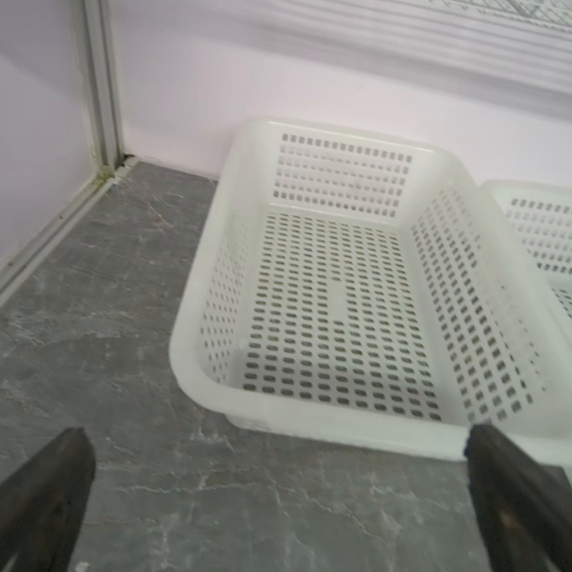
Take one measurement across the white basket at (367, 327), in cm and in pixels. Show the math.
True size ~ 26.6 cm
Edge pixels: (193, 262), (553, 319)
Apparent size = sqrt((553 - 193)**2 + (319 - 262)**2) = 364 px
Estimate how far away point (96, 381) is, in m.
0.307
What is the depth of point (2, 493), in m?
0.071
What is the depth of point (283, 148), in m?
0.469
